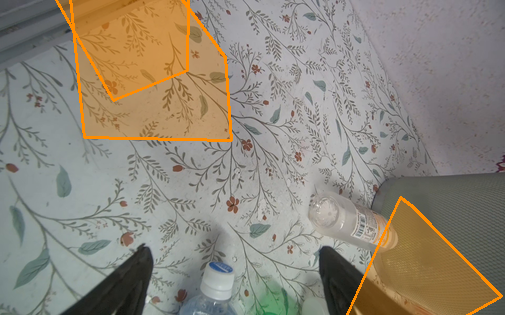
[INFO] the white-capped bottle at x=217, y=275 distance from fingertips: 9 cm.
